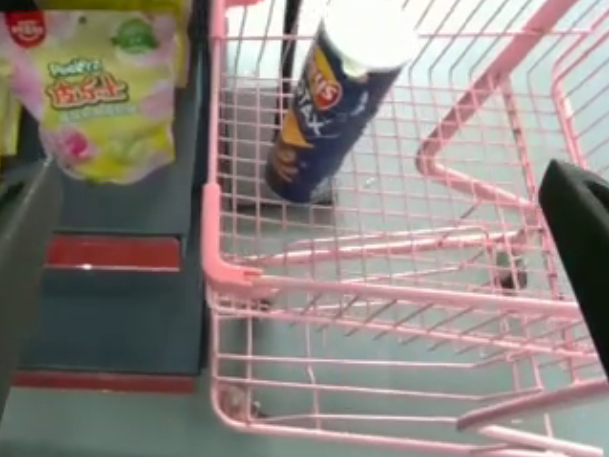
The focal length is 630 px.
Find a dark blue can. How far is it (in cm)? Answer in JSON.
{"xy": [363, 46], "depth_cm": 42.7}
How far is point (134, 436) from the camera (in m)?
1.04
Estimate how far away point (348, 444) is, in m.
1.06
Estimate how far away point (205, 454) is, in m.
1.04
